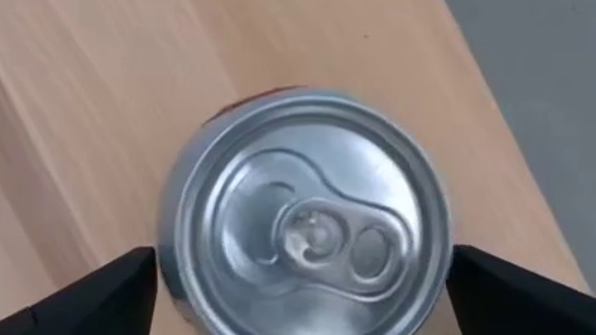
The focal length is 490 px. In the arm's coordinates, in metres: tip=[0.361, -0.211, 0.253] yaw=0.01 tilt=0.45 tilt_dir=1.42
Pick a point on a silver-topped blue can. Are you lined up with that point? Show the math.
Silver-topped blue can: at (302, 251)
Where the gripper would land: (309, 263)
Offset right in the image ≈ -0.004 m
Offset up in the image ≈ 0.004 m
Image right, in the arm's axes = (cos(yaw), sin(yaw)) = (cos(0.01), sin(0.01)) = (1.000, 0.010)
Image up, in the arm's axes = (-sin(yaw), cos(yaw)) = (-0.010, 1.000)
Move = offset right * image right + offset up * image up = -0.004 * (1.000, 0.010) + 0.004 * (-0.010, 1.000) = (-0.004, 0.004) m
New position = tip + move = (0.361, -0.211) + (-0.004, 0.004) = (0.357, -0.207) m
Length of the move = sqrt((-0.004)^2 + 0.004^2) = 0.006 m
Lined up (within 0.02 m)? 0.006 < 0.02, so yes
